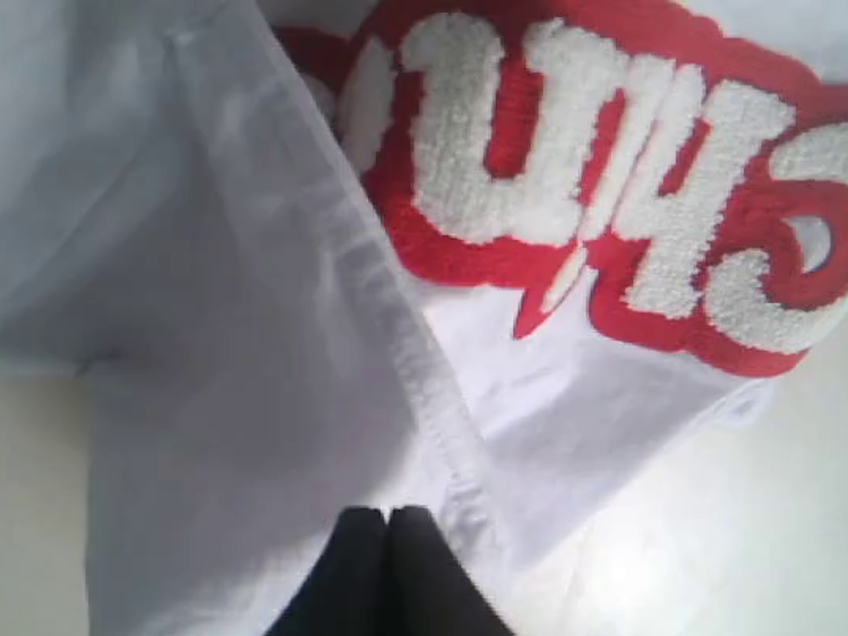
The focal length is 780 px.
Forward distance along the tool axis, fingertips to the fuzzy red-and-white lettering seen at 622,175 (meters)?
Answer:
~0.089 meters
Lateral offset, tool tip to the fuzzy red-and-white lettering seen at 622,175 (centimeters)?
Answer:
right: 6.0 centimeters
